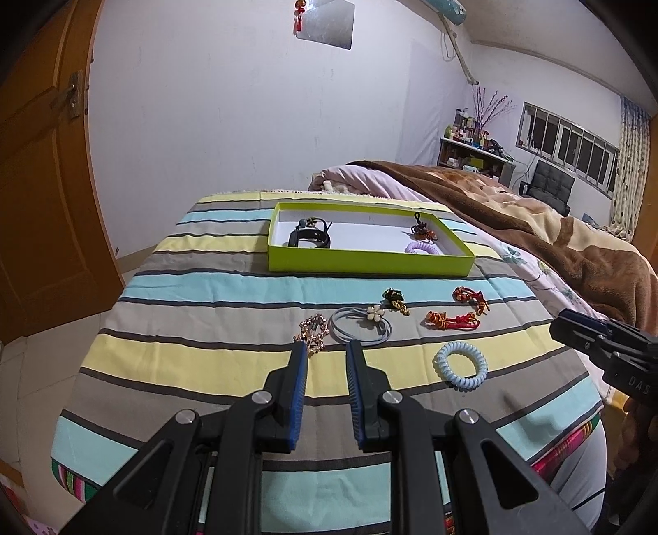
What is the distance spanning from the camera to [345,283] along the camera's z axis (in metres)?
0.288

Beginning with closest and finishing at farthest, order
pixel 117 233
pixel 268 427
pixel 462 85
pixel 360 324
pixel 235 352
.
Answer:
pixel 268 427 → pixel 235 352 → pixel 360 324 → pixel 117 233 → pixel 462 85

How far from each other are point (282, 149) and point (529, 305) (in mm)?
1378

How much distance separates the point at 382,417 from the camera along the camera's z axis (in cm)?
7.3

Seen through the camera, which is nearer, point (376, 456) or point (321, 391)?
point (376, 456)

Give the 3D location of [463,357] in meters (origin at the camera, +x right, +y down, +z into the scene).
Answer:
(0.134, 0.073, 0.211)

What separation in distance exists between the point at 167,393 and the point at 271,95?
1.401m

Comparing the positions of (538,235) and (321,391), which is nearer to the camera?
(321,391)

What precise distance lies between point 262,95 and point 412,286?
1.288 meters

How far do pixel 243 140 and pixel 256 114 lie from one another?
6.23 inches

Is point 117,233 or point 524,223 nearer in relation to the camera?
point 524,223

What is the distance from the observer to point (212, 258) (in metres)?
0.302

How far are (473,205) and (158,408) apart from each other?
0.896m

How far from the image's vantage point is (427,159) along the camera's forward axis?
2074 millimetres

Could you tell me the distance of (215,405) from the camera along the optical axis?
0.157 meters

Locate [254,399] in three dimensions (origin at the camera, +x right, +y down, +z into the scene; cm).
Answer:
(-2.3, 3.8, 7.4)

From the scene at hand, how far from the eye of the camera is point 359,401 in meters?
0.079

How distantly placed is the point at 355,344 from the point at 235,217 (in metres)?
0.370

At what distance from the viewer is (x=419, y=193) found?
731 millimetres

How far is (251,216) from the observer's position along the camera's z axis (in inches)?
16.29

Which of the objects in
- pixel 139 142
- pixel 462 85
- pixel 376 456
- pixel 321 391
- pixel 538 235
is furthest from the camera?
pixel 462 85

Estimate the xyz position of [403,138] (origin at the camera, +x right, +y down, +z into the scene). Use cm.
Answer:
(63.8, -117.7, 174.8)

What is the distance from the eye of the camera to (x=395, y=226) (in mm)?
429
